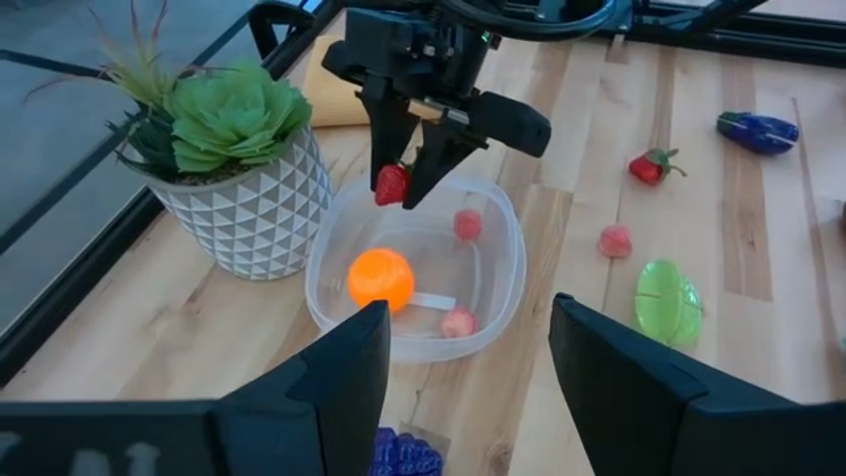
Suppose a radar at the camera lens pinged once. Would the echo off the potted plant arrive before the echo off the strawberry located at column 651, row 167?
yes
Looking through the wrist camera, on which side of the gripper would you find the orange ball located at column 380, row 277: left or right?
left
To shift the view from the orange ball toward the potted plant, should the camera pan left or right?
left
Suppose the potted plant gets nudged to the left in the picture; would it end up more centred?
no
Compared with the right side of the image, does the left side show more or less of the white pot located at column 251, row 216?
more
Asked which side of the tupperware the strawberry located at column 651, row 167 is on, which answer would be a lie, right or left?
left
